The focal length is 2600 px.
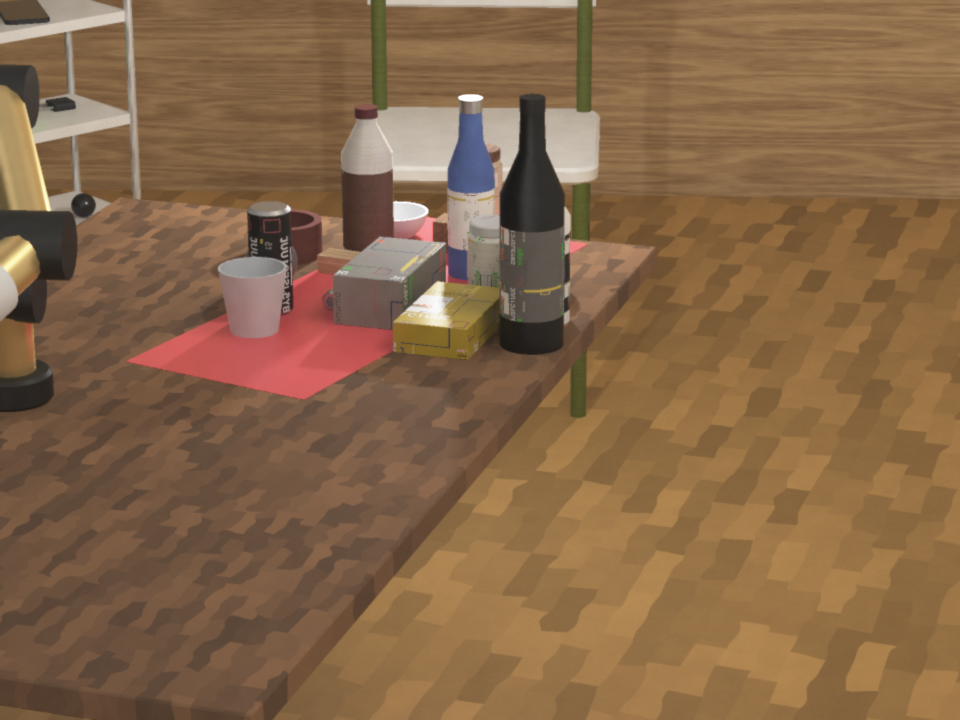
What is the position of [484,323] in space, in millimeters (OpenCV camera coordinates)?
(5, -43, 3084)

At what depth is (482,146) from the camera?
3.28 m

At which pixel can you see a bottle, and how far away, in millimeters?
[531, 242], 3007 millimeters

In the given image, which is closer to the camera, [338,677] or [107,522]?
[107,522]

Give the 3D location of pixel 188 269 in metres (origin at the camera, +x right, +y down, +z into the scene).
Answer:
(-0.377, -0.117, 3.365)

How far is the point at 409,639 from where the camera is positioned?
12.439 feet

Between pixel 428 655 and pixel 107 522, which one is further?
pixel 428 655

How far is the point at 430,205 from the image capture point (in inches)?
231.37

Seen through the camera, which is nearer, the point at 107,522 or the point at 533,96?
the point at 107,522

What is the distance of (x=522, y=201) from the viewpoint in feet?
9.82

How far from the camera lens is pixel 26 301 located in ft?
9.33

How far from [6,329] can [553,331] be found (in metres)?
0.64

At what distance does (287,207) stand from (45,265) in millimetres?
654

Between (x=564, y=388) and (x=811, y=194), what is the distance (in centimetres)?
137.1

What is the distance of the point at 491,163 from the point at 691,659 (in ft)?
2.81

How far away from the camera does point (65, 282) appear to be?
3.32 metres

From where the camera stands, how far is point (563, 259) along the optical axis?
119.85 inches

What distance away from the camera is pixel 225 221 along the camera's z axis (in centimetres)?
356.5
